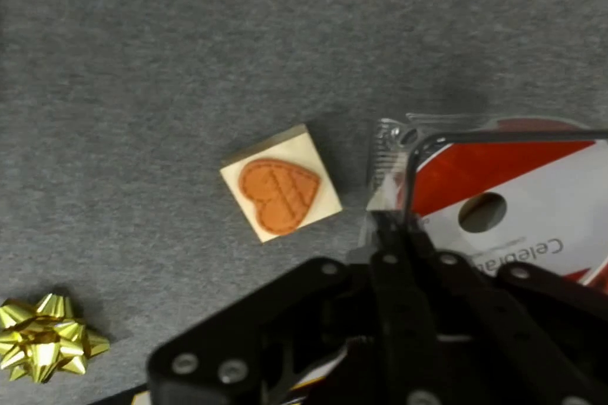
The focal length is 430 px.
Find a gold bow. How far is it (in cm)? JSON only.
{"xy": [46, 339], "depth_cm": 26.8}
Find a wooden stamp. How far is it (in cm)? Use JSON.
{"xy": [281, 183], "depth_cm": 23.0}
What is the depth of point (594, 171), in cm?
16.5
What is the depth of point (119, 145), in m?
0.237
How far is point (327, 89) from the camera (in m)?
0.233
